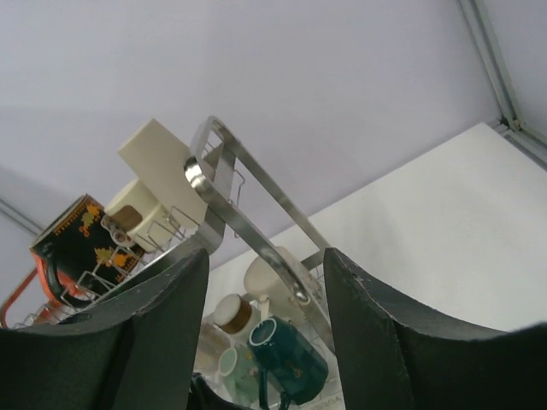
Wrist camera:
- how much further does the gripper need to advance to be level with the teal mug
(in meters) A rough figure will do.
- approx. 0.05 meters
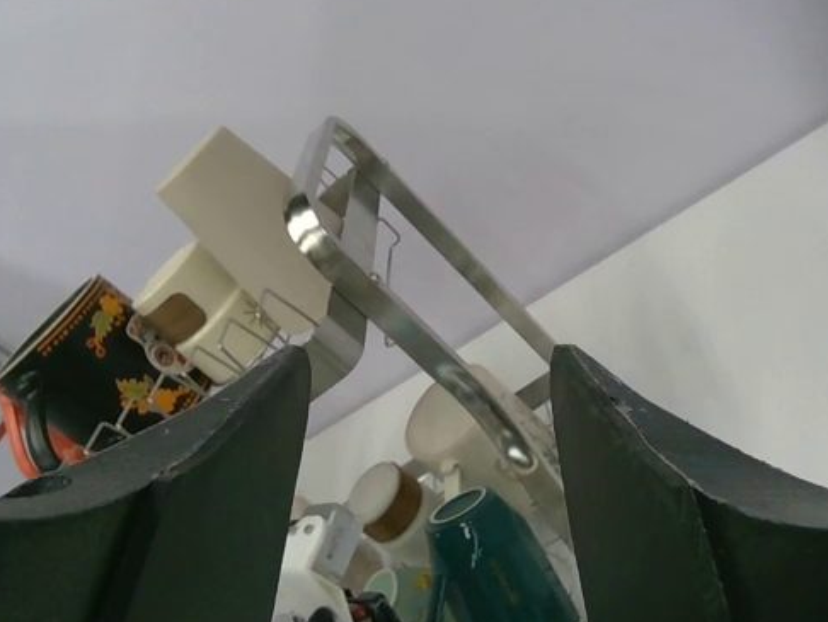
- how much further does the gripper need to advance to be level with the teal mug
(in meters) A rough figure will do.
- approx. 0.05 meters
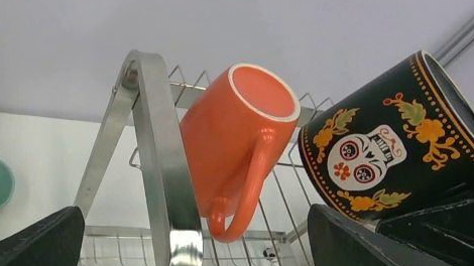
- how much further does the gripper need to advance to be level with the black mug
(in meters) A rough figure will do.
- approx. 0.11 meters
